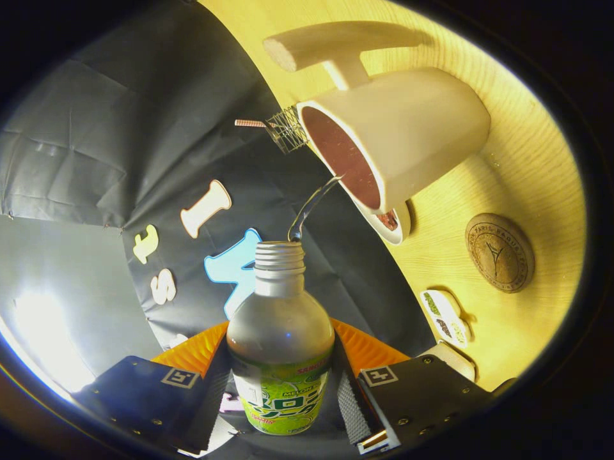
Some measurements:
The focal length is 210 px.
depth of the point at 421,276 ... 12.7 in.
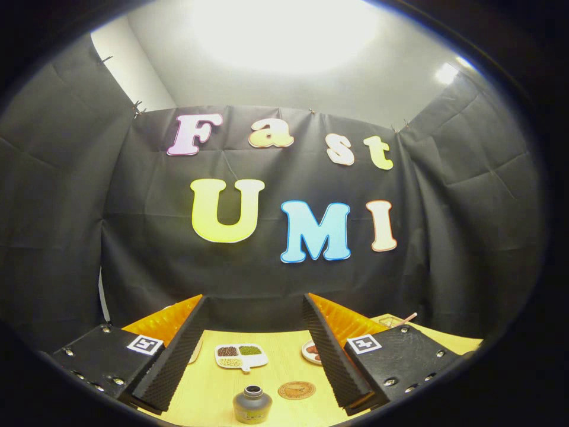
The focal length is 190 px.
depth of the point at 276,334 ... 21.4 in.
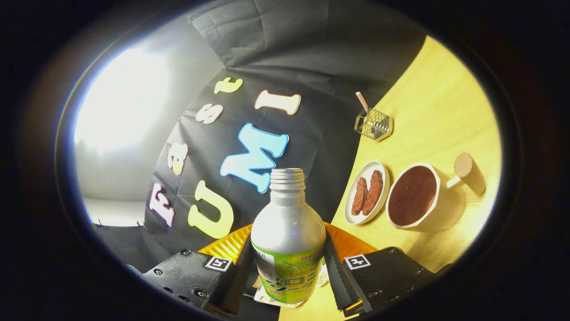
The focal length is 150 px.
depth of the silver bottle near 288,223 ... 3.8 in.
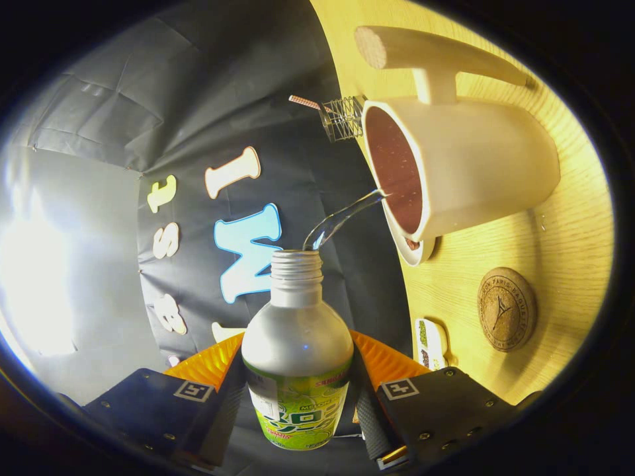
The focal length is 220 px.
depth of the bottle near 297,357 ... 3.4 in.
